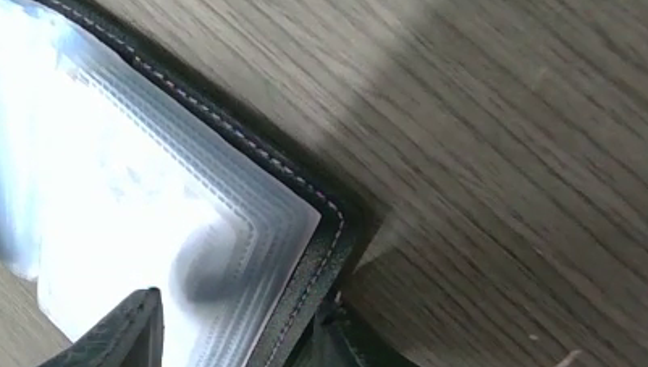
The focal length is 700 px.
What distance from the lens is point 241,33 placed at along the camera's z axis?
0.125 metres

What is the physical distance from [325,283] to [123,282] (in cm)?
5.8

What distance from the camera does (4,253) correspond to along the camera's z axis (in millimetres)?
197

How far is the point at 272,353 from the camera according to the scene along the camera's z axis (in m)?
0.149

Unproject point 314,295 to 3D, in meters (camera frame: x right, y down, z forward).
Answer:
(-0.002, 0.022, 0.135)

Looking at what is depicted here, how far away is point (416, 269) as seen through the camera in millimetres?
130

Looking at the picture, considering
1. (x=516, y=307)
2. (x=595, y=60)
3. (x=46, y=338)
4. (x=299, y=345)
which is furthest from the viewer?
(x=46, y=338)

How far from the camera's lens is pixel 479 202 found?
117 millimetres

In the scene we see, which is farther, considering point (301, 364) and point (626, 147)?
point (301, 364)

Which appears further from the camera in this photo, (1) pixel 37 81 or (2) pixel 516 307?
(1) pixel 37 81

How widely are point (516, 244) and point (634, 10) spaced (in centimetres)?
4.1

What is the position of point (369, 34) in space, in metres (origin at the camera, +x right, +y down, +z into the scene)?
(0.007, -0.023, 0.112)

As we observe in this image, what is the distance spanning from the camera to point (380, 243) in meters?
0.132

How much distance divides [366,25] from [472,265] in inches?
1.77

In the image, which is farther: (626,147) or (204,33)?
(204,33)

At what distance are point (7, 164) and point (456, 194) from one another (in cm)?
11.6

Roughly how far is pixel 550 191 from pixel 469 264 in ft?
0.069

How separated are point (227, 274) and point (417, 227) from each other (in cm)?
4.0

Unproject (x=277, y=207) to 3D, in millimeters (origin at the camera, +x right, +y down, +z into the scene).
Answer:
(-9, 4, 127)

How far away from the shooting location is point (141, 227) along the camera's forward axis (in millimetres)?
150

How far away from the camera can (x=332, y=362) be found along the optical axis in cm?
11.3

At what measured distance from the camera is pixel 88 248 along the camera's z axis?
0.549 ft

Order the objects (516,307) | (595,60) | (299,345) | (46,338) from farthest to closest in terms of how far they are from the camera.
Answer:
(46,338), (299,345), (516,307), (595,60)
